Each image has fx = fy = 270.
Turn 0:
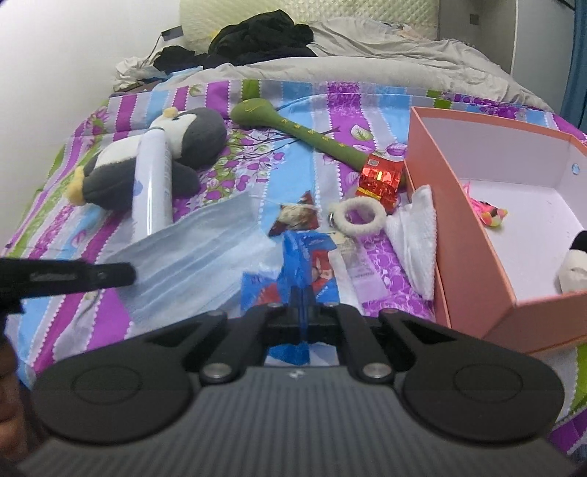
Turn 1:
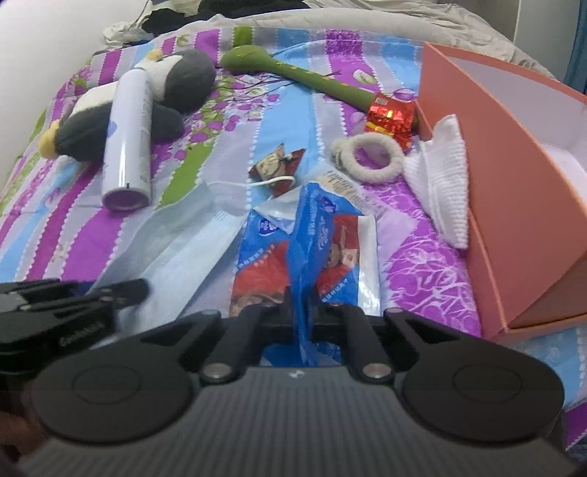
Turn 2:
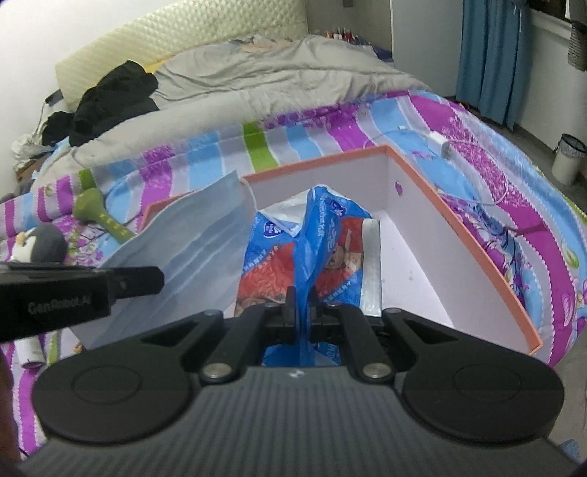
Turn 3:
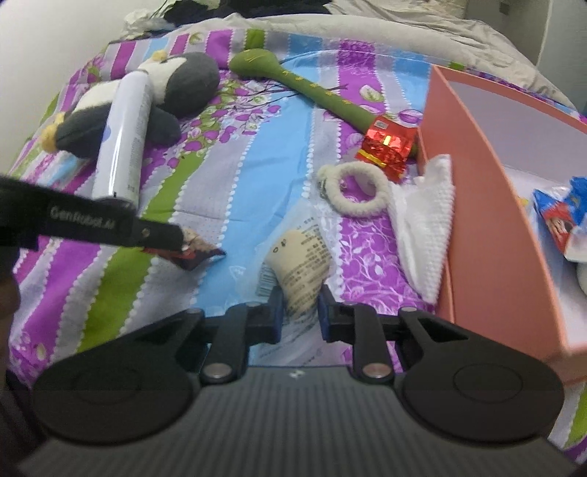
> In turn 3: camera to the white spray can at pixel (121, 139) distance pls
26.1 cm
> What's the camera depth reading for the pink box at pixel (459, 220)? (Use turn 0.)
18.7 cm
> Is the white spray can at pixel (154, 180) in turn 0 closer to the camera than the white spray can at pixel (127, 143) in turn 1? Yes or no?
no
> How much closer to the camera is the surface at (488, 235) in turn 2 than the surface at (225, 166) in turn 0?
17.6 cm
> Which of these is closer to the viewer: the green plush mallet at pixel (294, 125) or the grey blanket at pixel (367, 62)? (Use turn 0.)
the green plush mallet
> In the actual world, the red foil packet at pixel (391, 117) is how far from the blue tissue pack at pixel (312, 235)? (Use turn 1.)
23.6 cm
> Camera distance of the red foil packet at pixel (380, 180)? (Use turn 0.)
35.9 cm
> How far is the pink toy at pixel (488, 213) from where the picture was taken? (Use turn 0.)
29.4 cm
